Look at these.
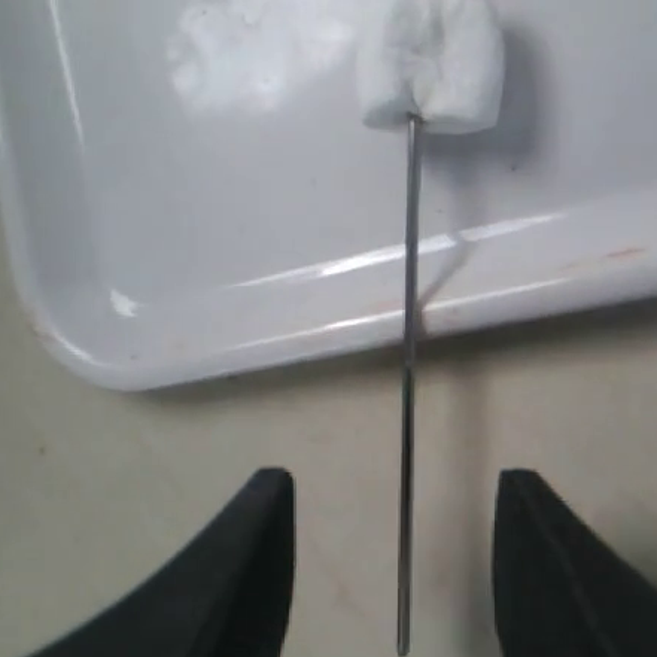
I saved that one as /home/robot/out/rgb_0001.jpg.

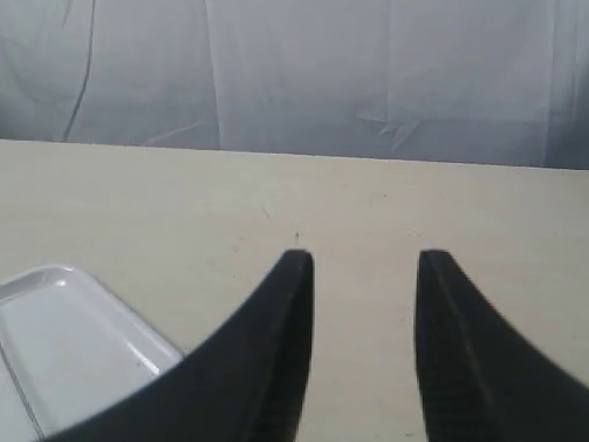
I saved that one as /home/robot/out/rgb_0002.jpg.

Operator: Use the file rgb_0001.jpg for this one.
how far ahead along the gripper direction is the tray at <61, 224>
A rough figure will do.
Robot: 3 inches
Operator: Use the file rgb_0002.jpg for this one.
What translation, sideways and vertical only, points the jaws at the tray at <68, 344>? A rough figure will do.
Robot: Left: 8 inches, down: 8 inches
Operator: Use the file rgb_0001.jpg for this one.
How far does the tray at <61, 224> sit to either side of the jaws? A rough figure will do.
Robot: Left: 3 inches
